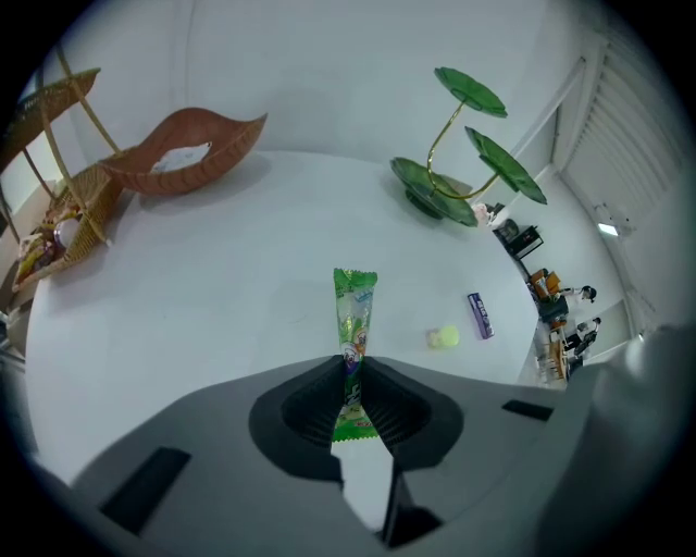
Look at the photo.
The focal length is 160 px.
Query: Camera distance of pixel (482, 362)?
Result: 18.7 cm
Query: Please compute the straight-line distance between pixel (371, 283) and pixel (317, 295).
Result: 7.0 cm
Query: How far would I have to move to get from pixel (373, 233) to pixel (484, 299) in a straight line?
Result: 24.6 cm
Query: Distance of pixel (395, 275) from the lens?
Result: 21.0 cm
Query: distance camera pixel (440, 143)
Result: 57.3 cm
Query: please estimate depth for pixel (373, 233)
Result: 23.8 cm
